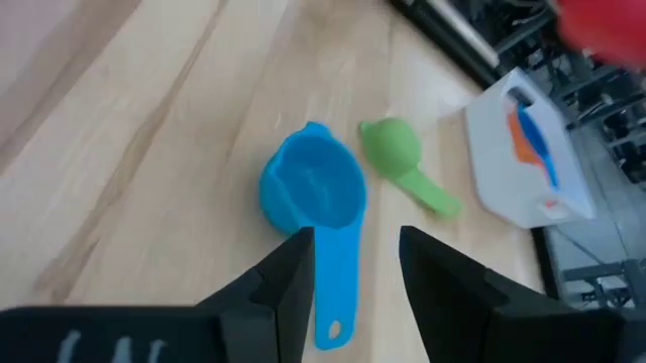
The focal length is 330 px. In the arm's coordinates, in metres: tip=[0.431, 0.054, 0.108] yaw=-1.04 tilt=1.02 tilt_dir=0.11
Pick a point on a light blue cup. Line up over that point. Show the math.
Light blue cup: pixel (313, 185)
Spot straight below the gripper: (237, 294)
Gap right in the image ≈ 0.045 m
Gap up in the image ≈ 0.084 m
Image right, in the arm's axes = (cos(yaw), sin(yaw)) = (cos(-1.04), sin(-1.04)) = (0.506, -0.862)
Image up, in the arm's axes = (-sin(yaw), cos(yaw)) = (0.862, 0.506)
Move = gap right × image right + gap up × image up = 0.045 × (0.506, -0.862) + 0.084 × (0.862, 0.506) = (0.095, 0.004) m
Target = tip + move = (0.431, 0.054) + (0.095, 0.004) = (0.526, 0.058) m
Length of the move = √(0.095² + 0.004²) = 0.095 m
Lined up already (within 0.02 m)? 0.095 ≥ 0.02, so no
